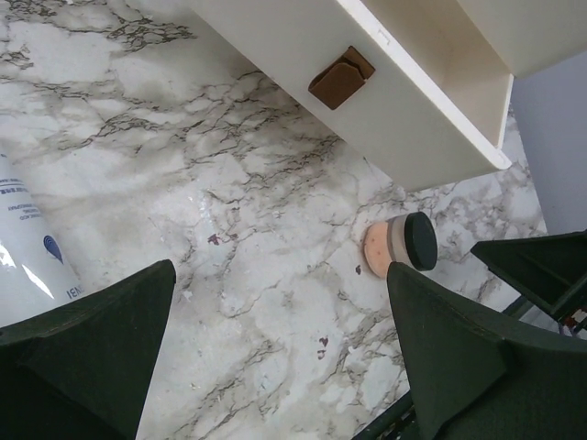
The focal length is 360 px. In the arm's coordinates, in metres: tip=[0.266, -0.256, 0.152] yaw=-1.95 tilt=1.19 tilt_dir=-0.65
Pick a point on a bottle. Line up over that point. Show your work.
Bottle: pixel (39, 281)
Going straight down, the gripper lands at: (180, 287)
Gap right in the picture ≈ -0.084 m
Gap up in the picture ≈ -0.002 m
Picture right, in the arm's axes = (cos(yaw), sin(yaw)) = (cos(-1.95), sin(-1.95)) = (-0.370, -0.929)
Picture up, in the arm's axes = (-sin(yaw), cos(yaw)) = (0.929, -0.370)
Move = gap right * picture right + gap up * picture up = -0.084 * (-0.370, -0.929) + (-0.002) * (0.929, -0.370) = (0.029, 0.079) m
Goal = tip + move = (0.266, -0.256) + (0.029, 0.079) = (0.295, -0.177) m
Distance to move = sqrt(0.029^2 + 0.079^2) = 0.084 m
Lined up already (within 0.02 m)? 0.084 >= 0.02, so no
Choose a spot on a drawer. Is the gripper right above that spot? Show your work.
Drawer: pixel (425, 118)
Going straight down, the gripper lands at: (180, 287)
Gap right in the picture ≈ 0.102 m
Gap up in the picture ≈ 0.101 m
Picture right, in the arm's axes = (cos(yaw), sin(yaw)) = (cos(-1.95), sin(-1.95)) = (-0.370, -0.929)
Picture up, in the arm's axes = (-sin(yaw), cos(yaw)) = (0.929, -0.370)
Move = gap right * picture right + gap up * picture up = 0.102 * (-0.370, -0.929) + 0.101 * (0.929, -0.370) = (0.056, -0.132) m
Goal = tip + move = (0.266, -0.256) + (0.056, -0.132) = (0.322, -0.388) m
Distance to move = sqrt(0.056^2 + (-0.132)^2) = 0.143 m
Lined up (within 0.02 m)? 0.143 >= 0.02, so no
